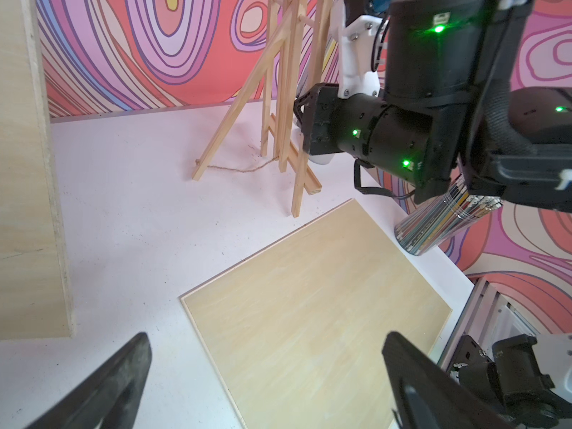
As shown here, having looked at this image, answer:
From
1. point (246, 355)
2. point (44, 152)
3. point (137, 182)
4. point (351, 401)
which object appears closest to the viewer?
point (44, 152)

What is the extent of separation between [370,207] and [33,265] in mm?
611

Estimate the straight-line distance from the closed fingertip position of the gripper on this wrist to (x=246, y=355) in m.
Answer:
0.270

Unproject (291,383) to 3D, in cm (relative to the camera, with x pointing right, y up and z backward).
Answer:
(0.7, -21.6, -33.1)

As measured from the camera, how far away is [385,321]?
1.461ft

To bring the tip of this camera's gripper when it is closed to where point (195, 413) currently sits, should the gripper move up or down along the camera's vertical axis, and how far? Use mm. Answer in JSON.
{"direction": "down", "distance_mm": 169}

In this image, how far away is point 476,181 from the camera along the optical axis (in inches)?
7.57

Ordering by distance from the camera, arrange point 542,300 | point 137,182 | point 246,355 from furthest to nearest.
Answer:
1. point 542,300
2. point 137,182
3. point 246,355

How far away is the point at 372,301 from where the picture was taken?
1.506ft

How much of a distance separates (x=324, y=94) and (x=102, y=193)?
0.371 m

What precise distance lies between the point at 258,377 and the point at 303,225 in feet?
0.886

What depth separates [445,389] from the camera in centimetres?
6.9

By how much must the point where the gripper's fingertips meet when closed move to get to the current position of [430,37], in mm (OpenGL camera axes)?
(97, 154, -61)

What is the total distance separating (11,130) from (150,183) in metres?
0.289

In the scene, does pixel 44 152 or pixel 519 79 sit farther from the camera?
pixel 519 79

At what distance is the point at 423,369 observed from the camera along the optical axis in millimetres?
77

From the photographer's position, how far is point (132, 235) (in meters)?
0.355

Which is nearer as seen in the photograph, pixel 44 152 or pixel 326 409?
pixel 44 152

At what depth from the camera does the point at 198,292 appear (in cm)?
34.7

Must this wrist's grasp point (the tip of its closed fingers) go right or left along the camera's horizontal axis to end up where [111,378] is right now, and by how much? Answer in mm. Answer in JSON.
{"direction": "left", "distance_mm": 46}

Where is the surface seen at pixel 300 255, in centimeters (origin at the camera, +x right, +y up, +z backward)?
(2.6, -7.2, -45.3)

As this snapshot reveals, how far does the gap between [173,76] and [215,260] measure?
42.4 centimetres

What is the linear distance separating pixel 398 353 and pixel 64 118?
2.051 ft

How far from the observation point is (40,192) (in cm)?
15.7

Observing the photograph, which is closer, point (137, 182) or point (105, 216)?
point (105, 216)

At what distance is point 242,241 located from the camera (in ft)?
1.402

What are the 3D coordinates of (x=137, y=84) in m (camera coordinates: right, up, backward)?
(-0.323, 0.265, -0.492)
